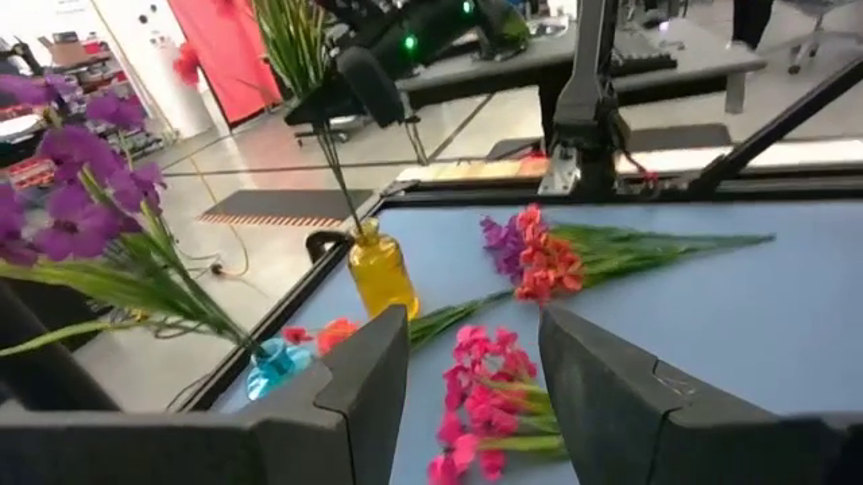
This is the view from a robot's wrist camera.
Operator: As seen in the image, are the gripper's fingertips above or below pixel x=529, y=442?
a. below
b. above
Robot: b. above
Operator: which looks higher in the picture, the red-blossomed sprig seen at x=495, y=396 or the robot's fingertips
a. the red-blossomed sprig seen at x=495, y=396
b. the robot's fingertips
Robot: b. the robot's fingertips
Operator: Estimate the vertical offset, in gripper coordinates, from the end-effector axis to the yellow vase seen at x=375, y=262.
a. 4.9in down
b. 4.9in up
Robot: a. 4.9in down
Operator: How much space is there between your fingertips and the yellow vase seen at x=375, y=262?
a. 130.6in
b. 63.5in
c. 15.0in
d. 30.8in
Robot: c. 15.0in
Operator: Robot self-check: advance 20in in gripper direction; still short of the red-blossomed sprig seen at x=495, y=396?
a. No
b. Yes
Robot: a. No
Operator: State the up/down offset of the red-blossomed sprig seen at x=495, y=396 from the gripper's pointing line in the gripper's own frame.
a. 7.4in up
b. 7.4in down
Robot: b. 7.4in down
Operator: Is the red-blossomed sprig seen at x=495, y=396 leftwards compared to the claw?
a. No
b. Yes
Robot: a. No
